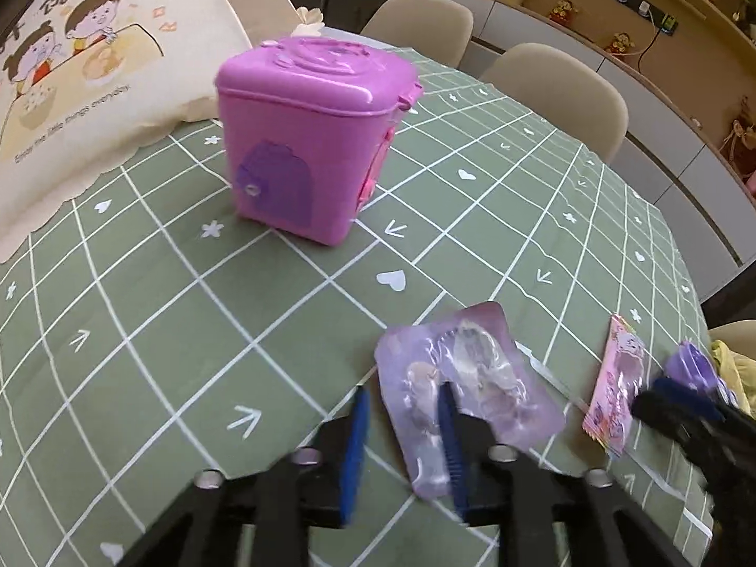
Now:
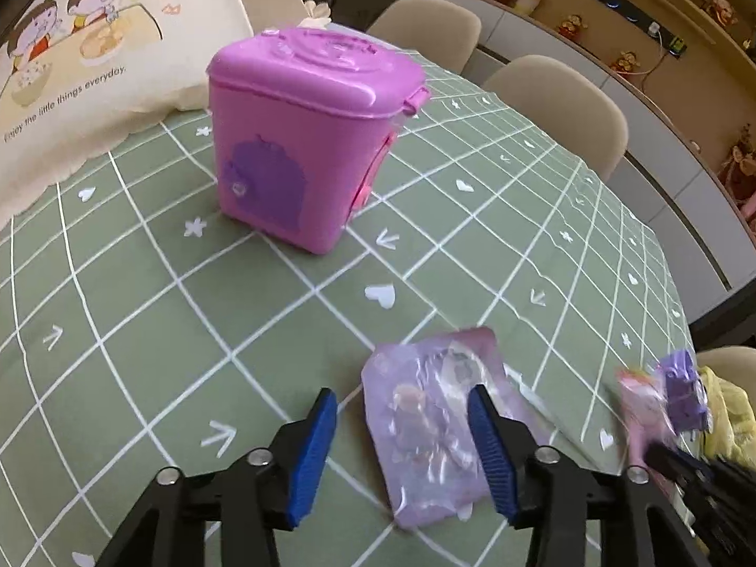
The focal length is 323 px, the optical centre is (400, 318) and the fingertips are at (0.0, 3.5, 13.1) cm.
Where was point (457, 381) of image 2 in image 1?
[468, 358]
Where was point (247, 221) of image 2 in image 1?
[262, 220]
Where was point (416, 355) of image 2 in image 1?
[428, 334]
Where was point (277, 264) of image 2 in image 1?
[293, 257]
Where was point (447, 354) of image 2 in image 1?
[458, 332]
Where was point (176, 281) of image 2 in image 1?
[198, 279]
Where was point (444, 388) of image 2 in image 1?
[456, 364]
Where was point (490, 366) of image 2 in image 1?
[501, 342]
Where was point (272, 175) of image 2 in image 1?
[283, 176]
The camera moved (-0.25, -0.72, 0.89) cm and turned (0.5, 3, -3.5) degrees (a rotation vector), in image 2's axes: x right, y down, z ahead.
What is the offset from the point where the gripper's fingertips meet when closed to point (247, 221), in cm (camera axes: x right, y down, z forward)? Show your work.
In image 1: (262, 220)
Lens distortion: too large to triangulate
Depth by eye ≈ 14.8 cm
Right of the camera ≈ -7.9 cm
Down from the camera ≈ -5.0 cm
From the fingertips = (right, down, depth) − fingertips = (-7.9, -5.0, 14.8) − (0.0, 3.5, 13.1) = (-7.9, -8.5, 1.7) cm
If I closed now, would that point be between the fingertips? no
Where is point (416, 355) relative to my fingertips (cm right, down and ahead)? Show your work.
In image 1: (428, 334)
Lens distortion: small
Corrected for the turn = (428, 334) rotated by (-0.5, -3, 3.5) degrees = (410, 338)
Parallax in y = 338 − 355 = -17 px
Pixels from centre = 338 − 318 = 20 px
Depth = (focal length × move down − pixels from centre × move ahead) ÷ parallax = (323 × (-0.72) − 20 × 0.89) ÷ (-17) = (-232.56 − 17.8) ÷ (-17) = -250.36 ÷ (-17) = 14.7 cm
Right of the camera = (x − centre x) × depth ÷ focal length = (416 − 400) × 14.7 ÷ 323 = 0.7 cm
Down from the camera = (y − centre y) × depth ÷ focal length = (355 − 318) × 14.7 ÷ 323 = 1.7 cm
From the fingertips = (right, down, depth) − fingertips = (0.7, 1.7, 14.7) − (0.0, 3.5, 13.1) = (0.7, -1.8, 1.6) cm
If I closed now, would that point be between the fingertips? no
